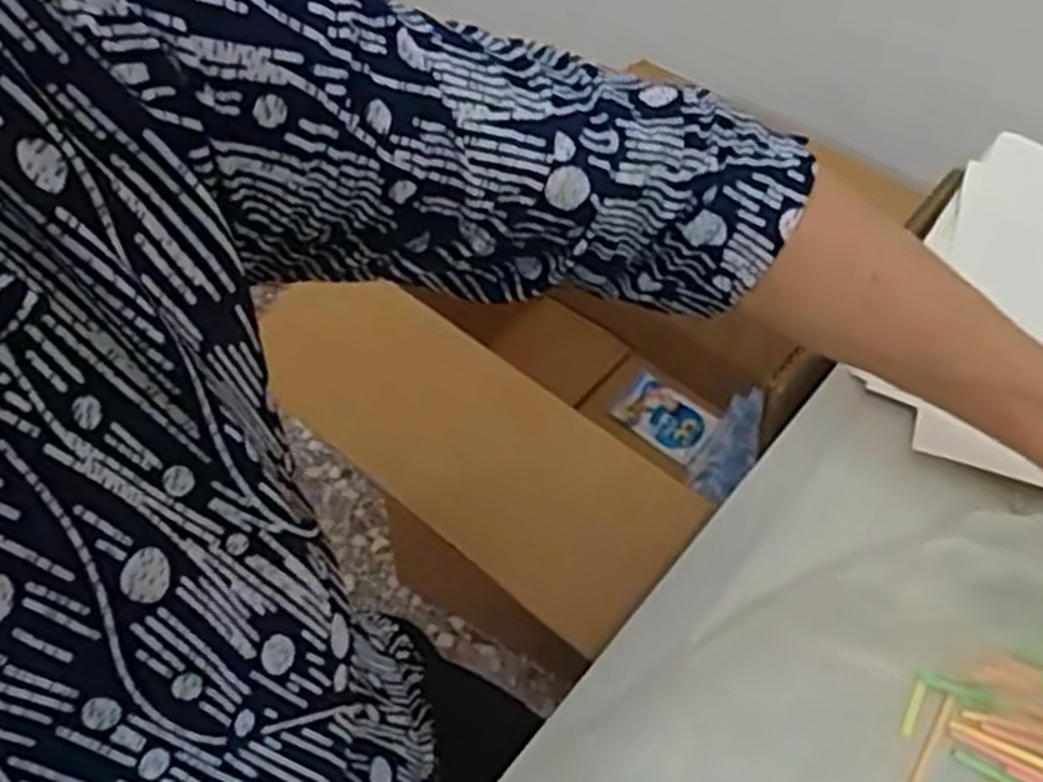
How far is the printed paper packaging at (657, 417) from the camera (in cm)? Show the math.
Edge pixels: (624, 391), (703, 444)
Physical size: about 9.8 cm
Size in the image = sqrt((703 - 624)^2 + (444 - 391)^2) = 95 px
Focal length: about 950 px
Distance = focal length * physical size / size in the image = 950 * 9.8 / 95 = 98.0 cm
